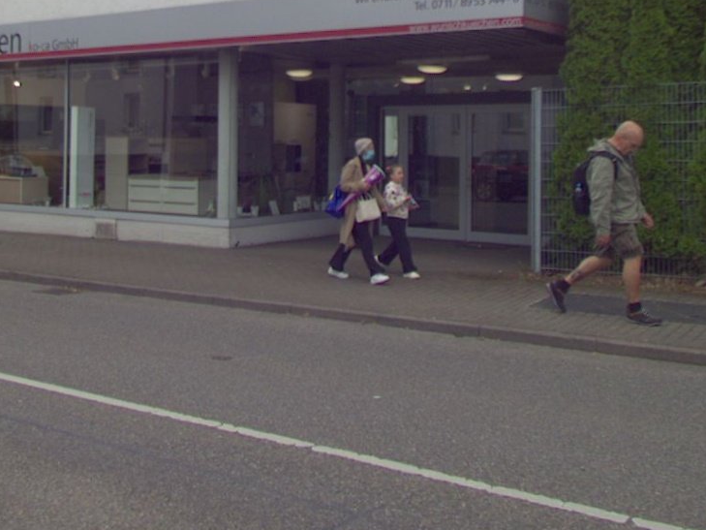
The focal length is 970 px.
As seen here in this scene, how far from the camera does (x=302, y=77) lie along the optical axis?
2309 centimetres

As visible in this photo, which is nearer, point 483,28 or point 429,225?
point 483,28

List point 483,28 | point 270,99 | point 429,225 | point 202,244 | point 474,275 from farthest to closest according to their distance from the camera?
point 270,99
point 429,225
point 202,244
point 483,28
point 474,275

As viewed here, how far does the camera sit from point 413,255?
37.8 ft

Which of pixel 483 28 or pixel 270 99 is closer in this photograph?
pixel 483 28

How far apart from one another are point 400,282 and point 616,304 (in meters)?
2.38

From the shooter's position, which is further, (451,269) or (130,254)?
(130,254)

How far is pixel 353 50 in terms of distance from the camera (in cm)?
1489

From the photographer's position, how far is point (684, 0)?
10.7m

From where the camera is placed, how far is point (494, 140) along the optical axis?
17870 mm

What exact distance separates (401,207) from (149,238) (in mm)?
4556

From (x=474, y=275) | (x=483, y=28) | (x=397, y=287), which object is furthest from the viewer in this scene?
(x=483, y=28)

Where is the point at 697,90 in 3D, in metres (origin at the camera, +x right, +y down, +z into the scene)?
(3.63, -1.83, 10.70)

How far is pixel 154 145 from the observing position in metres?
19.0

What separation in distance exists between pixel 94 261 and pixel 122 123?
8.24 m

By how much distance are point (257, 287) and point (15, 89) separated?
35.5ft

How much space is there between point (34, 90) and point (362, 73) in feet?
22.8

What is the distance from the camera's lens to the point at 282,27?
40.8 feet

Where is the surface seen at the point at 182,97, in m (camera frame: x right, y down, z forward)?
(-3.70, -3.49, 20.38)

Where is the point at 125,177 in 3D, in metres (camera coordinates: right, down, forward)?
(-4.44, -1.62, 18.39)

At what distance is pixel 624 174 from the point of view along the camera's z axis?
876 centimetres

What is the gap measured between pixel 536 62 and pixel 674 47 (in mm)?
7823

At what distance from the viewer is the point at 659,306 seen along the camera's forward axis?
28.8ft
